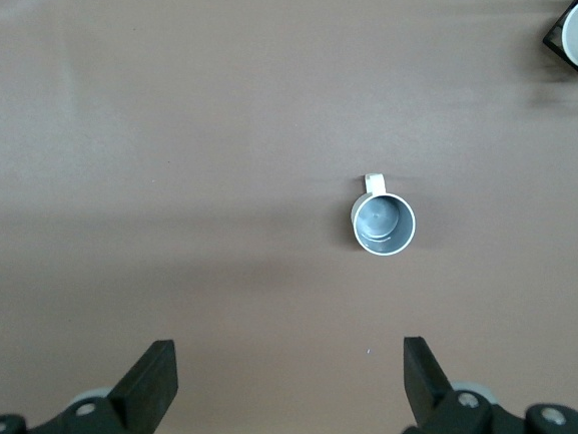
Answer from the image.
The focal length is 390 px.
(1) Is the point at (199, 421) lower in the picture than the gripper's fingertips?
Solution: yes
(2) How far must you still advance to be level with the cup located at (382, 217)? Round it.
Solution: about 0.43 meters
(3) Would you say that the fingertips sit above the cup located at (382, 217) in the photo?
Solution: no
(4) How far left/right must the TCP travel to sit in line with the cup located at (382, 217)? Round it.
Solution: right: 0.11 meters
